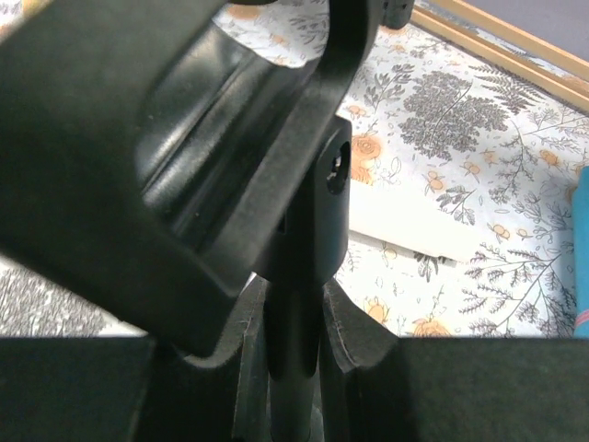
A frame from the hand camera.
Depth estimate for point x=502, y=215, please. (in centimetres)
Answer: Depth: 31.6cm.
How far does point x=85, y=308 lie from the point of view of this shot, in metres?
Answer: 0.221m, roughly.
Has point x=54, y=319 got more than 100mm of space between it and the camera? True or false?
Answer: True
